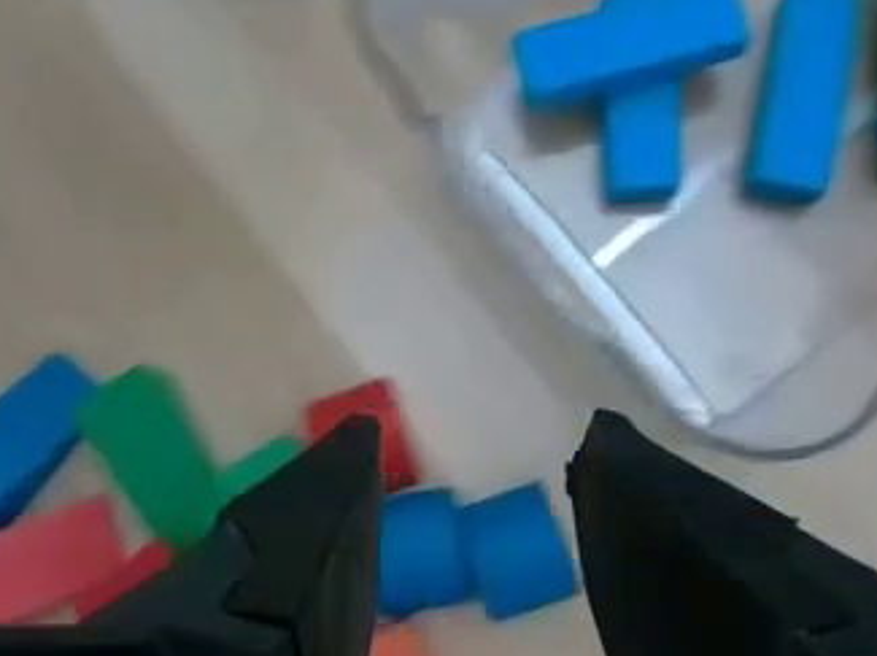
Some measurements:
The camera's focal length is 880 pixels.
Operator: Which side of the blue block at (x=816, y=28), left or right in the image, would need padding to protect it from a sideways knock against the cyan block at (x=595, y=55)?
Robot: left
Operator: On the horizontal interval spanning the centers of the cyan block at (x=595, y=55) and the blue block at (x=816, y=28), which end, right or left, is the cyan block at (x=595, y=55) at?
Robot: left
